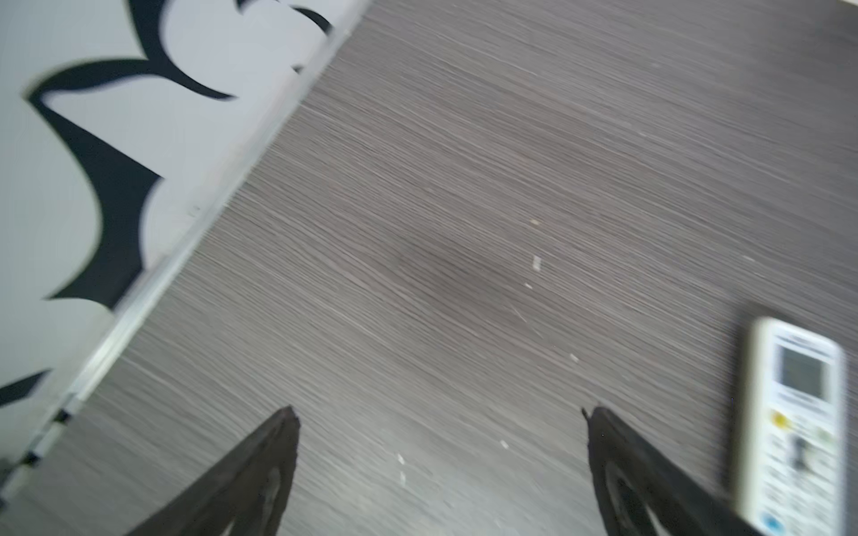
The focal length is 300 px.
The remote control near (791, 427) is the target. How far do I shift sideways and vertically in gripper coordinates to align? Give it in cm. right: 23.2 centimeters and down: 9.5 centimeters
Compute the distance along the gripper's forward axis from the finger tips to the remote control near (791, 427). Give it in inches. around 2.5 inches
